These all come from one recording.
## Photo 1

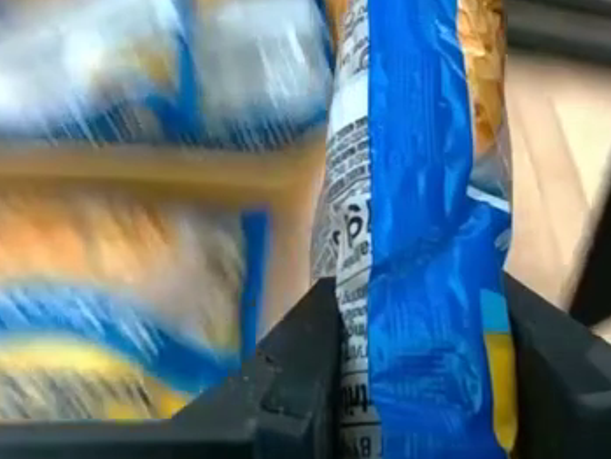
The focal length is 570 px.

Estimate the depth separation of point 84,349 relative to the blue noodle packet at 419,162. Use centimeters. Point 84,349 is 11.3 cm farther back.
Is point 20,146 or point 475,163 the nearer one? Point 475,163, by the look of it.
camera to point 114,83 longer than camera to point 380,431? yes
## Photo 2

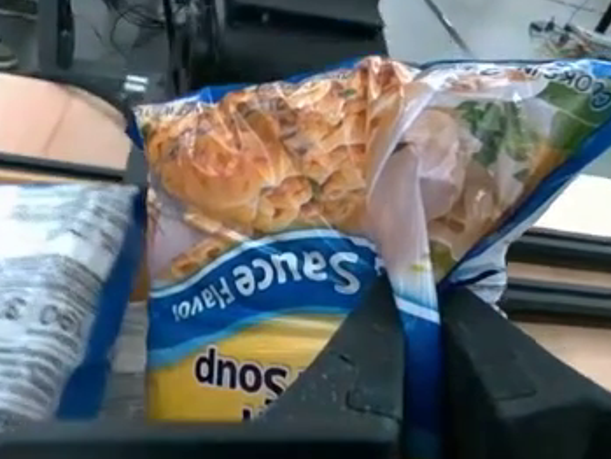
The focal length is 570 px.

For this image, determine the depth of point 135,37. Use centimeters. Approximately 182.3 cm.
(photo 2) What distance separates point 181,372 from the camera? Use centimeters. Close to 12.3 cm.
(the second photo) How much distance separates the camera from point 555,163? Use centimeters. About 9.5 cm from the camera.
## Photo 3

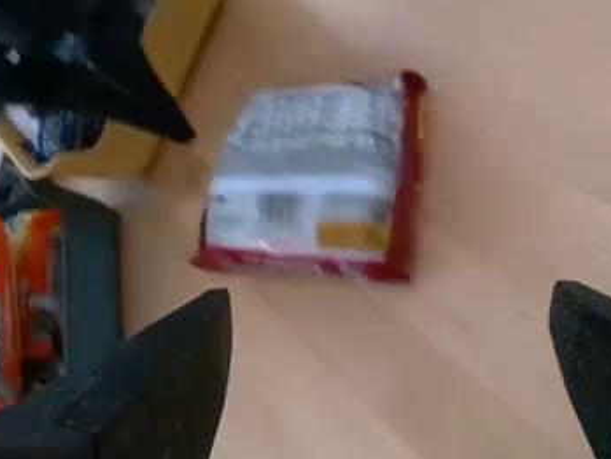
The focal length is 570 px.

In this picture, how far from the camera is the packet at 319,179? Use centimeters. Roughly 28.4 cm from the viewpoint.
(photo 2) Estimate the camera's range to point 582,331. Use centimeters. 36.4 cm.
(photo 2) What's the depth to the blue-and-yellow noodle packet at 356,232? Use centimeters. That's 10.9 cm.
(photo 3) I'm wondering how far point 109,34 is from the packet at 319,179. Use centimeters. My estimate is 12.1 cm.
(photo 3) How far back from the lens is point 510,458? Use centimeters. It's about 23.8 cm away.
